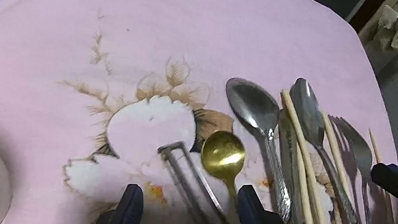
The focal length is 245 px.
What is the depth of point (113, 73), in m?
0.159
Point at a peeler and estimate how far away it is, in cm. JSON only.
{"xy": [194, 189], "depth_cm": 13.6}
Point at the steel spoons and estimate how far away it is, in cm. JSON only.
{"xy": [251, 106], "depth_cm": 17.4}
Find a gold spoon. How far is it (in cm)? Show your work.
Position in the image: (222, 155)
Edges: (201, 159), (242, 169)
Apparent size = √((242 - 201)² + (169 - 159)²) = 42 px
Actual size ≈ 2.6 cm
Distance from the camera = focal length × actual size / apparent size = 245 × 2.6 / 42 = 15.2 cm
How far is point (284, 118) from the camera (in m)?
0.179
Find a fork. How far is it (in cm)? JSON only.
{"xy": [355, 145], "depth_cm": 17.4}
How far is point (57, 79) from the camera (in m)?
0.147
